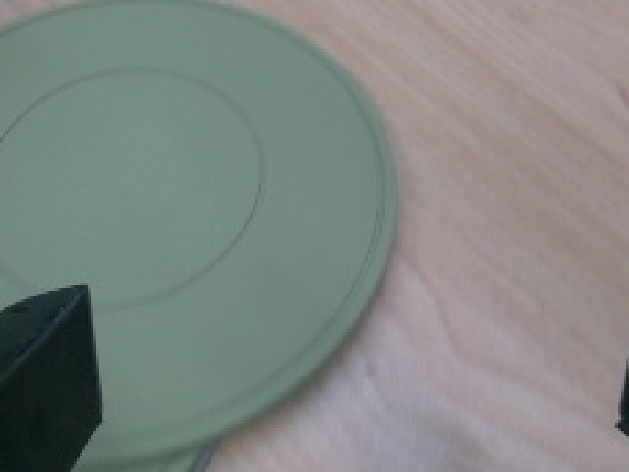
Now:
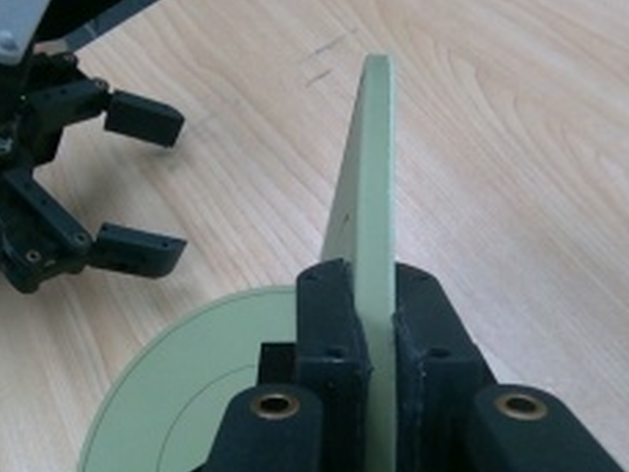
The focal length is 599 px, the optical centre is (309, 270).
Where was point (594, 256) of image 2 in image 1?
[370, 35]
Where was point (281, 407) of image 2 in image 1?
on the gripper
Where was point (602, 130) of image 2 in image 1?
out of view
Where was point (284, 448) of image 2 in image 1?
on the gripper
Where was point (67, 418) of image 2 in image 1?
out of view
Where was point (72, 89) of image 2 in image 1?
out of view
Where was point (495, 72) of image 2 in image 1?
out of view
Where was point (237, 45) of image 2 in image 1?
out of view
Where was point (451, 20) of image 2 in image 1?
out of view
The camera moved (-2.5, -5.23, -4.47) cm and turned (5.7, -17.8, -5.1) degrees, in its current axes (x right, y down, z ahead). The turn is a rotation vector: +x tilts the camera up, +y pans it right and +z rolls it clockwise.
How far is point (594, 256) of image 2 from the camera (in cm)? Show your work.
In image 1: (370, 35)
Lens distortion: small
Without the rotation = (370, 35) rotated by (-5.7, 17.8, 5.1) degrees = (585, 99)
Parallax in y = 99 - 256 = -157 px
Pixels from centre = 99 - 270 = -171 px
Depth = (focal length * move down - pixels from centre * move ahead) / parallax = (599 * (-5.23) - (-171) * (-4.47)) / (-157) = (-3132.77 - 764.37) / (-157) = -3897.14 / (-157) = 24.8 cm
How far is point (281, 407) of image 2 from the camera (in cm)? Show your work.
In image 1: it moves with the camera, so can't triangulate
Depth ≈ 7.5 cm
